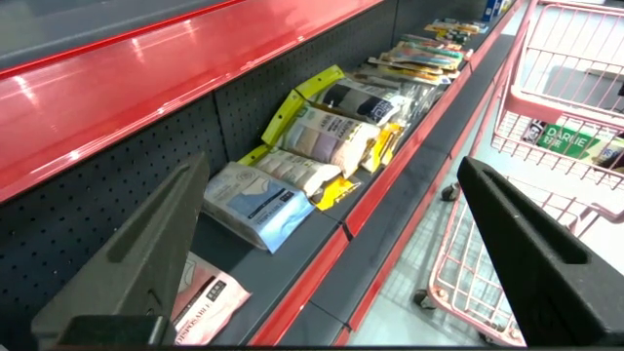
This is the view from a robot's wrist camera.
<question>Given the box at (565, 136) and the spot at pixel (303, 92), return the one farther from the camera. Answer in a sentence.</question>
<answer>The spot at pixel (303, 92) is deeper.</answer>
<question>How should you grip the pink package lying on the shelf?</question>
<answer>Gently, closing the jaws around its sides.</answer>
<question>What is the direct line distance between the spot at pixel (250, 14) and the box at (565, 136) in m? Roughly is fine. Tell me briefly.</question>
<answer>Roughly 0.55 m.</answer>
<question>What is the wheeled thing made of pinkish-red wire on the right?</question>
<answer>A shopping cart.</answer>
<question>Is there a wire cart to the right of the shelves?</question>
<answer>Yes, there is.</answer>
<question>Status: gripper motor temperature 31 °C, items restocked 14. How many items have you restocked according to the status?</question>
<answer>I have restocked 14 items.</answer>
